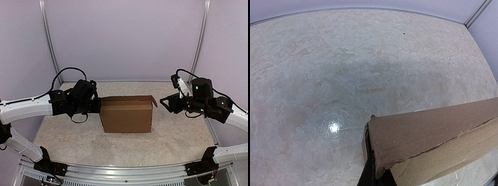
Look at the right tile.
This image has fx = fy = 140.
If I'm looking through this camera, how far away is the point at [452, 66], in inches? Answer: 16.4 in
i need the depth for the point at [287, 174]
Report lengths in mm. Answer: 210 mm
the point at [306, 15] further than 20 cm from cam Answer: Yes
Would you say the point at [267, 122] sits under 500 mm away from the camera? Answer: Yes
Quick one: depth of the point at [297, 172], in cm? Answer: 21.8 cm
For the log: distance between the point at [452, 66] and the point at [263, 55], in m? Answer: 0.605 m
